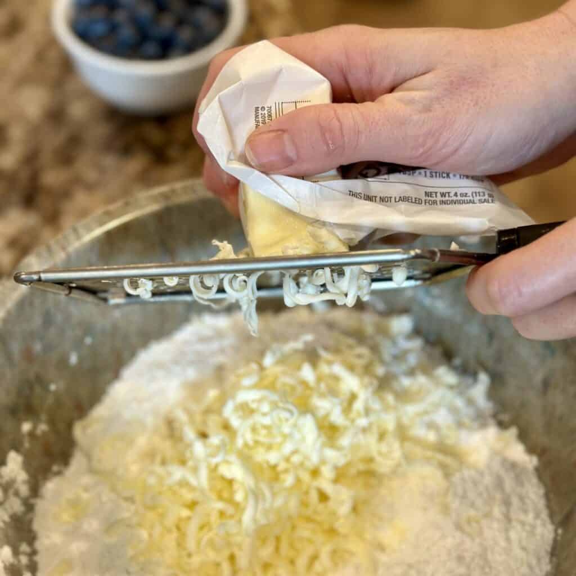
What depth does the camera see the grater handle at?
I'd say 33.0 centimetres.
What depth does the camera see the paper butter wrapper @ <329, 193> at?
I'd say 33.3 centimetres.
What depth does the camera see the spot at pixel <144, 399> at?
I'd say 43.4 centimetres.
What depth does the camera see the spot at pixel <545, 113> at?
I'd say 35.2 centimetres.
What depth does the camera see the spot at pixel <447, 342> at?
I'd say 45.8 centimetres.
What depth does the camera see the spot at pixel <550, 405> at?
I'd say 40.5 centimetres.
Give me the direct distance from the paper butter wrapper @ <329, 193> to the grater handle @ <522, 236>.
The distance is about 6.8 centimetres.
